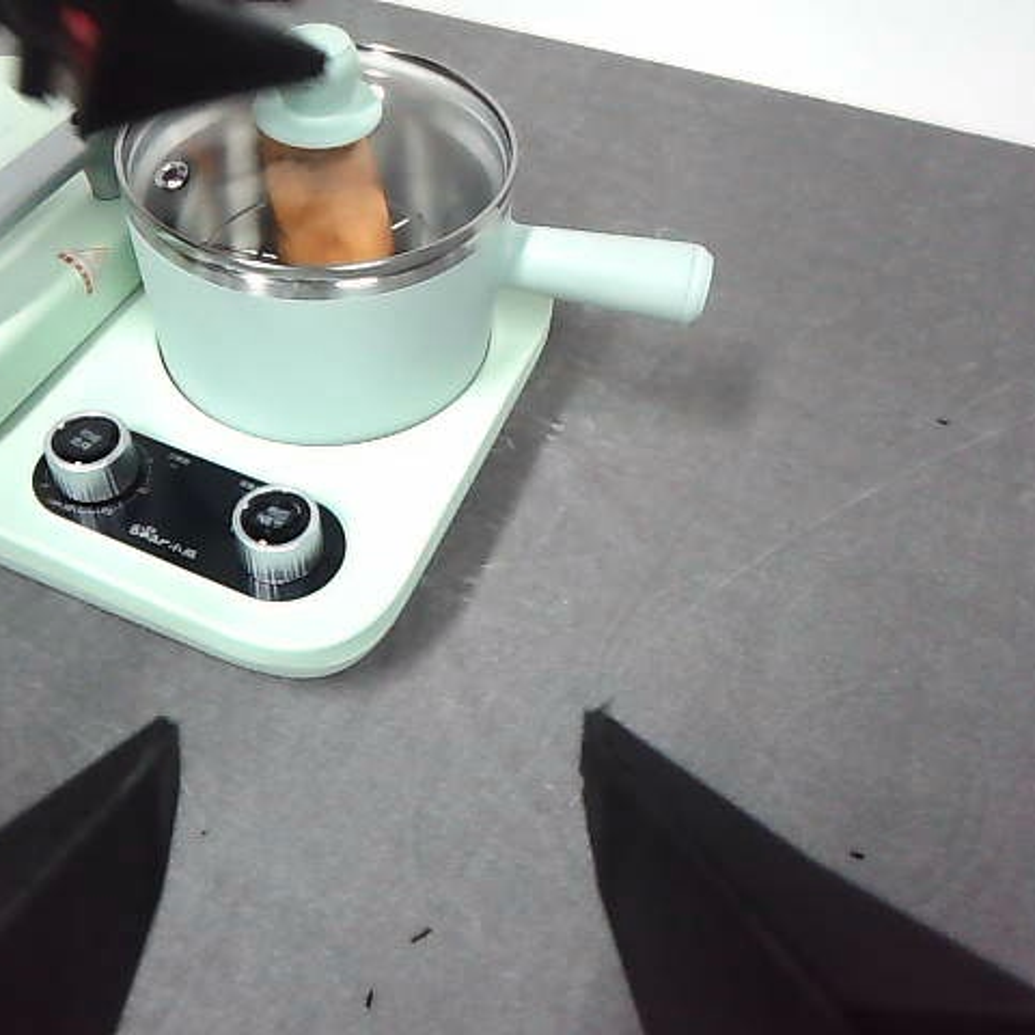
Let's figure out how wide the lid at (190, 167) is. Use cm. -> 8.8cm.
What's the camera depth reading for the lid at (190, 167) (cm)? -> 40.9cm.
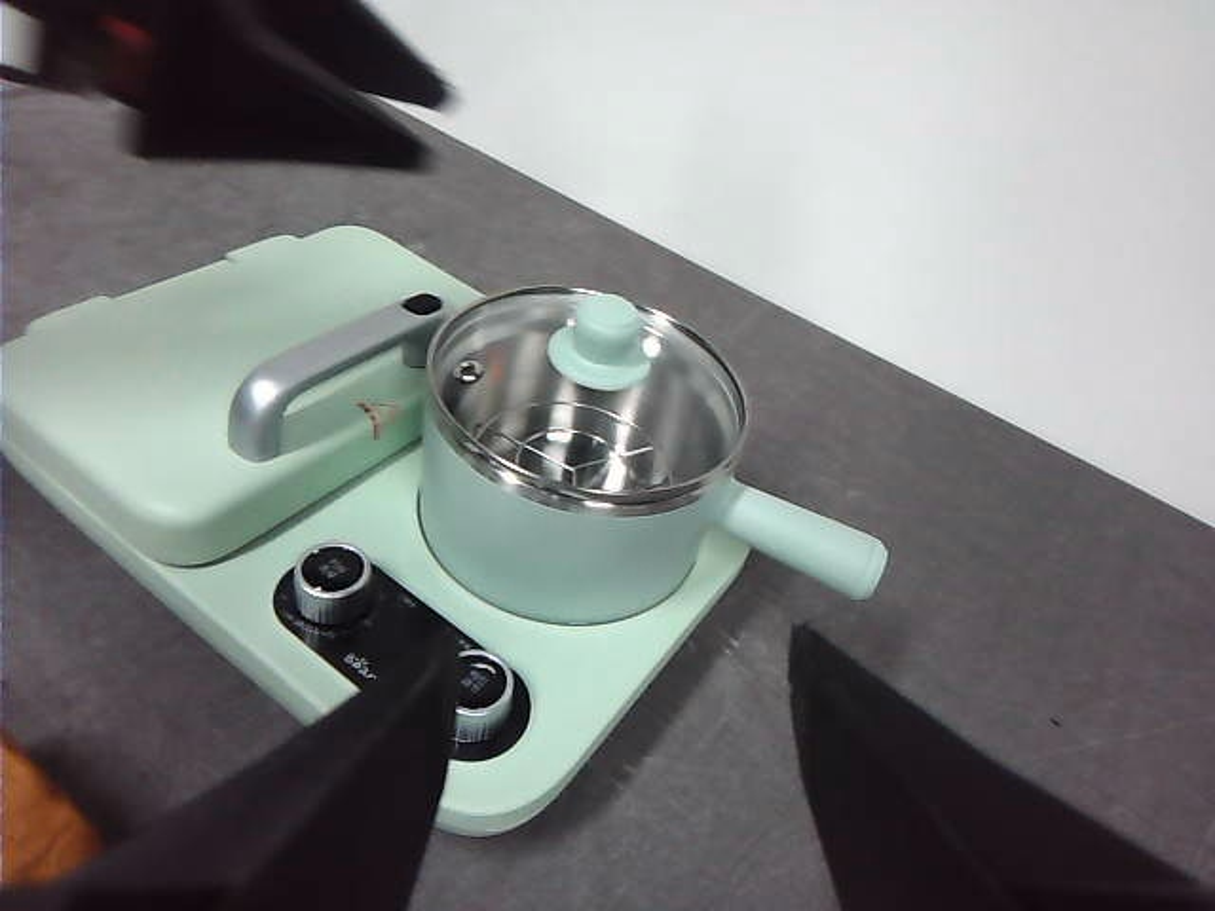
What's the camera depth reading for the lid at (576, 427) (cm)? -> 46.9cm.
